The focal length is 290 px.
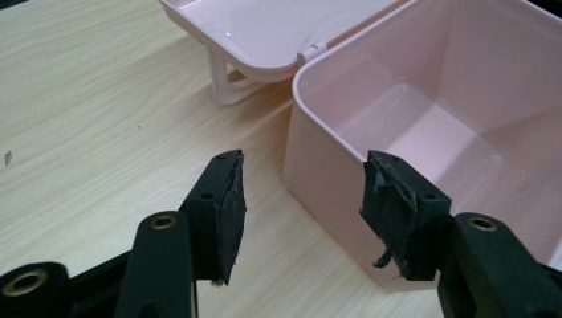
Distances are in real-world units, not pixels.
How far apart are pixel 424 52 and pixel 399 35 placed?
0.07 m

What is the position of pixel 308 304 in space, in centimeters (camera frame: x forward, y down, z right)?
(22.9, 11.6, 2.2)

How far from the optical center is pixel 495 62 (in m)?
0.26

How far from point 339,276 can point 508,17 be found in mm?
258

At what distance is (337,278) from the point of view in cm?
24.0

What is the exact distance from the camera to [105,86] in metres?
0.31

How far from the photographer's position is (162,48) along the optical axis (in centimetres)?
34.8

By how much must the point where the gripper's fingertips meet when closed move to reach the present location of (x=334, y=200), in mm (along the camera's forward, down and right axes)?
(91, 22, 29)

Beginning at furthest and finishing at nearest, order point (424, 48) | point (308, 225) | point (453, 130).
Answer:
point (453, 130)
point (424, 48)
point (308, 225)

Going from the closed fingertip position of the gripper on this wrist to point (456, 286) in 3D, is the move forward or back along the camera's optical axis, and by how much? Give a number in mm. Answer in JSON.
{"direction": "back", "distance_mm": 46}

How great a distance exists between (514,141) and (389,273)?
199mm

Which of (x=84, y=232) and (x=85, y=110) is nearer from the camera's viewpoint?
(x=84, y=232)

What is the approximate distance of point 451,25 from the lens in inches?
10.71

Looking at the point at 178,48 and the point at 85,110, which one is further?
the point at 178,48

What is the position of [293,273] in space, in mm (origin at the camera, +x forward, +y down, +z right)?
(239, 95, 11)

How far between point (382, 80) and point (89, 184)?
1.004 feet

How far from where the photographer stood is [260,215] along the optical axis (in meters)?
0.26

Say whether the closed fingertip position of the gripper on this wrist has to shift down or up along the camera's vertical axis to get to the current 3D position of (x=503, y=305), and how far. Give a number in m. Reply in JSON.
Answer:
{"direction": "down", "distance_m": 0.017}

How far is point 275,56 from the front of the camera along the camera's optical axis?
21.5cm

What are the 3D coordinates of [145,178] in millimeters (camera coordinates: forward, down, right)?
(267, 18, -127)

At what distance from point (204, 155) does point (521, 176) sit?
1.062 ft

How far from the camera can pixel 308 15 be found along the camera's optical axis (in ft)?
0.83

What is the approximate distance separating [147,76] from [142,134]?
0.08 m

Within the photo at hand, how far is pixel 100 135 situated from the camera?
28.5 cm

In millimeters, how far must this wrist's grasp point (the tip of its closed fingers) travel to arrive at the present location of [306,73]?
88

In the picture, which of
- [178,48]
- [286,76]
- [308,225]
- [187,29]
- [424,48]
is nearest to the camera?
[286,76]

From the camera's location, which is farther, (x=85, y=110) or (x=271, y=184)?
(x=85, y=110)
